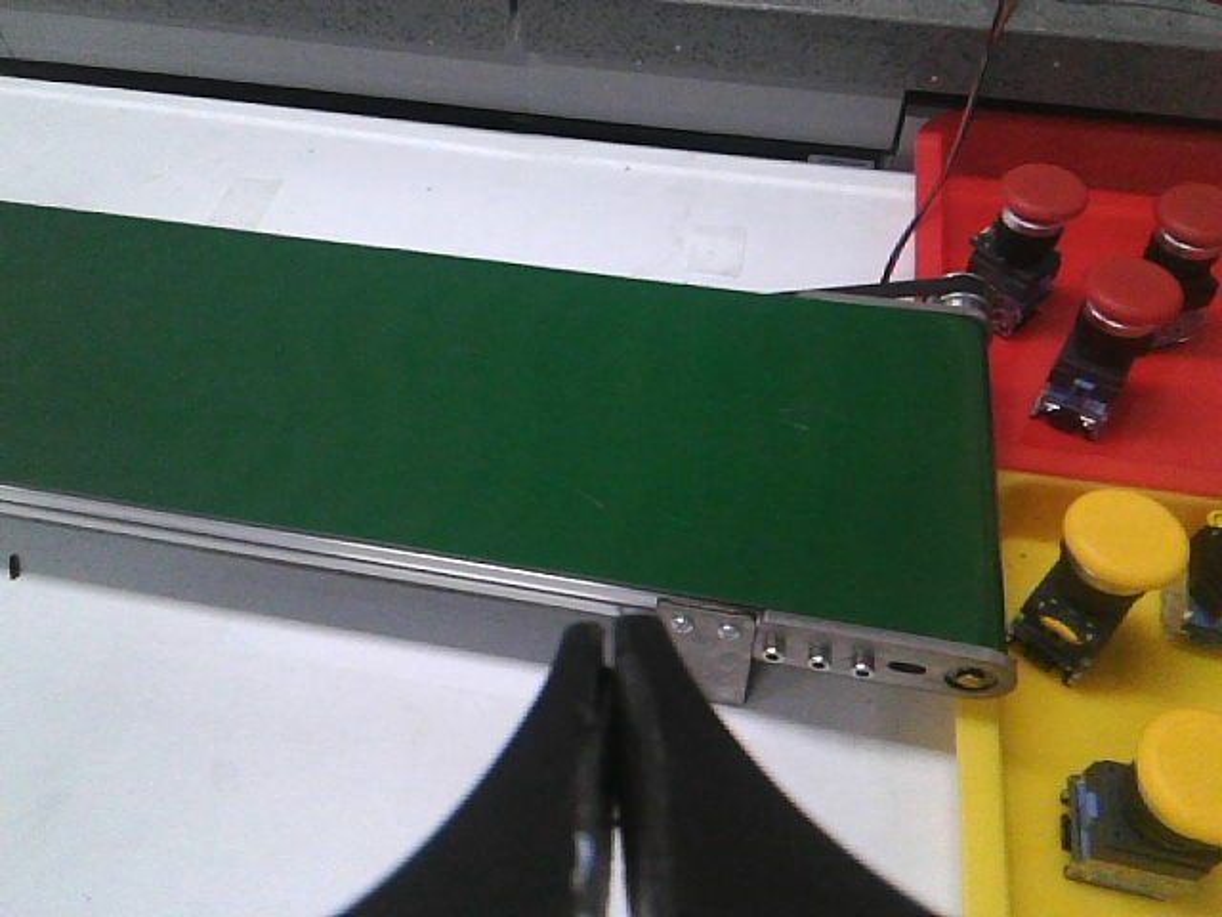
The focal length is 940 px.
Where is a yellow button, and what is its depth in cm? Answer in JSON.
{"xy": [1127, 543], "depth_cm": 30.7}
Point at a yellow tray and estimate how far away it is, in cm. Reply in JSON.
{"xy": [1024, 740], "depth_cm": 34.6}
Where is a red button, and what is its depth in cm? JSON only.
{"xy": [1041, 191], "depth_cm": 42.0}
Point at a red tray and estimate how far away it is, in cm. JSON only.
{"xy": [1159, 440], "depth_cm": 42.8}
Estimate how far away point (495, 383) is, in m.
0.370
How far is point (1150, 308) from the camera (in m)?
0.374
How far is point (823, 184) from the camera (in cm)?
55.5
